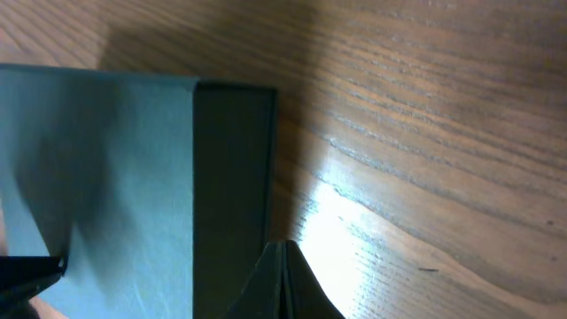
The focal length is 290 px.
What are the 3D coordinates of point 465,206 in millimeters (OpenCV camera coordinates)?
(103, 27, 159)

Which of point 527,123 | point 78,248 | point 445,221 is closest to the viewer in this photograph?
point 527,123

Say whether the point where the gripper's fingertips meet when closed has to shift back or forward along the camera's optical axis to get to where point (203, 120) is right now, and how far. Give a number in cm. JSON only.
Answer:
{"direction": "forward", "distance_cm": 3.9}

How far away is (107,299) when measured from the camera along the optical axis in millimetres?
186

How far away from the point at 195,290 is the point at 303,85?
13.7 cm

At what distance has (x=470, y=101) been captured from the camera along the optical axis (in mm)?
150

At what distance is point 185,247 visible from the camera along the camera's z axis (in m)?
0.14

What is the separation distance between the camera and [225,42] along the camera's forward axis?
0.682ft

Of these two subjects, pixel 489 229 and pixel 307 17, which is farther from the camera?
pixel 307 17

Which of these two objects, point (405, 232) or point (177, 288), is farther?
point (405, 232)

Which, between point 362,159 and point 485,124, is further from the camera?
point 362,159

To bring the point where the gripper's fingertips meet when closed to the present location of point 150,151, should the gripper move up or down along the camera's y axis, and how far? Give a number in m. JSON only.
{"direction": "up", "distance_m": 0.038}

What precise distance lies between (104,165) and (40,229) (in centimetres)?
10.3

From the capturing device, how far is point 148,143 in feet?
0.46

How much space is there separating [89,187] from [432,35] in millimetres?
215

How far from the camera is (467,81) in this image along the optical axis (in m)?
0.15

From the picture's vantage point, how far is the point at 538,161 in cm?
14.2

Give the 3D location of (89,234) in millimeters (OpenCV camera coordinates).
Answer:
(-122, 49, 182)

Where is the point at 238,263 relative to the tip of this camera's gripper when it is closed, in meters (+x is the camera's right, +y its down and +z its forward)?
(-0.027, 0.033, 0.090)

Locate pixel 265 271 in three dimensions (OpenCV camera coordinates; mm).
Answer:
(-4, 28, 71)

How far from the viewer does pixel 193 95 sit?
0.12 metres

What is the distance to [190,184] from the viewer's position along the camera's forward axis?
0.14 m

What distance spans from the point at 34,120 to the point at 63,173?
1.62 inches

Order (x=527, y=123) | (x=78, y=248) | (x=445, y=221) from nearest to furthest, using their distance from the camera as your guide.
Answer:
(x=527, y=123)
(x=445, y=221)
(x=78, y=248)

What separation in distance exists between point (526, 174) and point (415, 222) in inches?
2.39

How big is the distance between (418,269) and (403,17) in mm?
149

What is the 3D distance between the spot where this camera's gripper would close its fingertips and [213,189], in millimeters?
68
